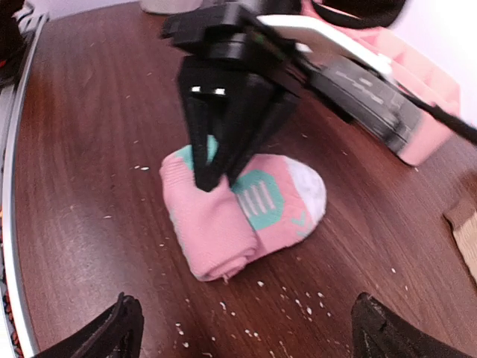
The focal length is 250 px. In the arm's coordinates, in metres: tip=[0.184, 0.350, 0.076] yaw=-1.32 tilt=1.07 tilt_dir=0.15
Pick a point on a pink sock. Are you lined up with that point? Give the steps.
Pink sock: at (280, 199)
Spot straight below the gripper: (228, 323)
Offset right in the image ≈ 0.035 m
Offset up in the image ≈ 0.086 m
Image right, in the arm's axes = (cos(yaw), sin(yaw)) = (cos(-1.32), sin(-1.32)) = (0.248, -0.969)
Image up, in the arm's axes = (-sin(yaw), cos(yaw)) = (0.969, 0.248)
Move = offset right * image right + offset up * image up = 0.035 * (0.248, -0.969) + 0.086 * (0.969, 0.248) = (0.092, -0.013) m
Target = tip + move = (0.184, 0.350) + (0.092, -0.013) = (0.276, 0.337) m
Length of the move = sqrt(0.092^2 + (-0.013)^2) = 0.093 m
Lined up (within 0.02 m)? 0.093 >= 0.02, so no
